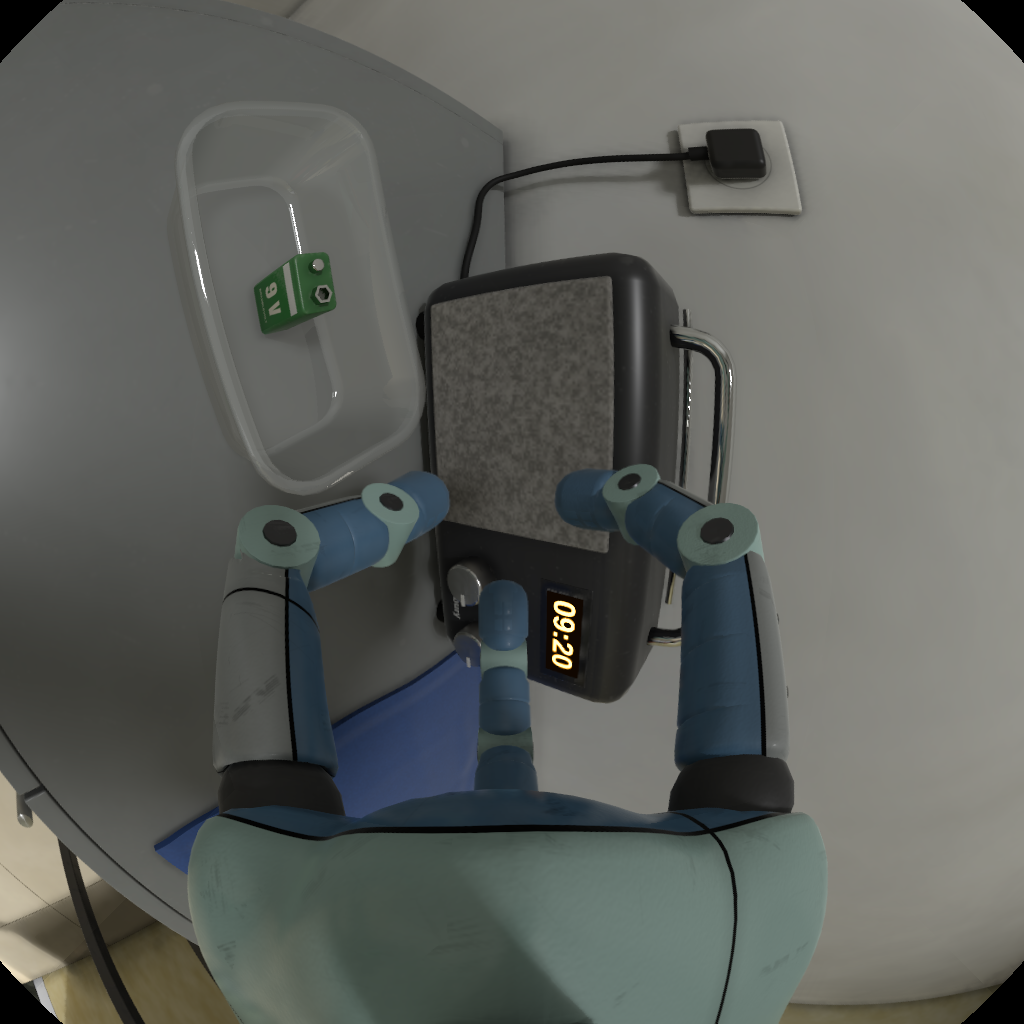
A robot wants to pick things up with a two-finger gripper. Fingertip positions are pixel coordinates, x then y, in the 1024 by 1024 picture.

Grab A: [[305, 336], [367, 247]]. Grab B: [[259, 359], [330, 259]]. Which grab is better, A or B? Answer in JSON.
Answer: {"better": "B", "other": "slips"}

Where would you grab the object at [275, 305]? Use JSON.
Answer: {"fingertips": [[271, 251], [306, 342]]}

